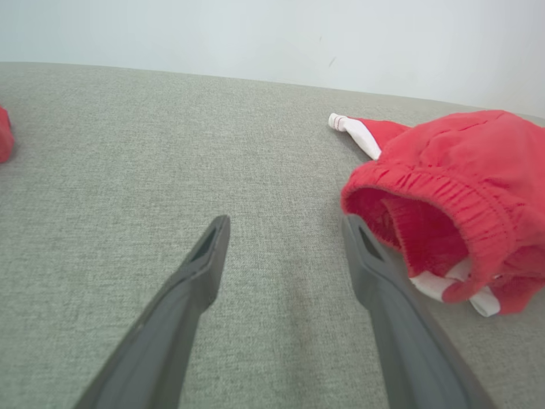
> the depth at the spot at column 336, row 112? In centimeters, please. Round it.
33
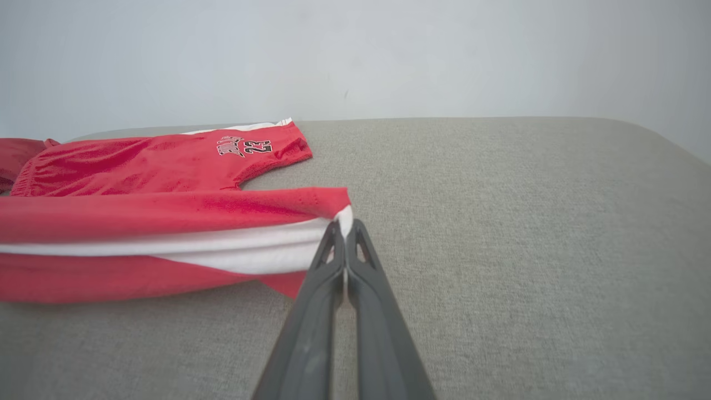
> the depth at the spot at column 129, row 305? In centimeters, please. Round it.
18
